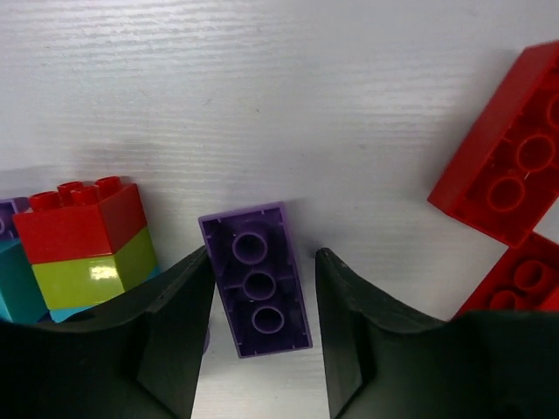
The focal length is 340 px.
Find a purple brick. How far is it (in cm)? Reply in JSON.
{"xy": [247, 240], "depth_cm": 13.1}
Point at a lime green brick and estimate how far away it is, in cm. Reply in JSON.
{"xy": [79, 283], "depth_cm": 12.0}
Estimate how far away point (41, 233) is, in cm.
11.5
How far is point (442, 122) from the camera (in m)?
0.130
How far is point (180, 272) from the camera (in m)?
0.109
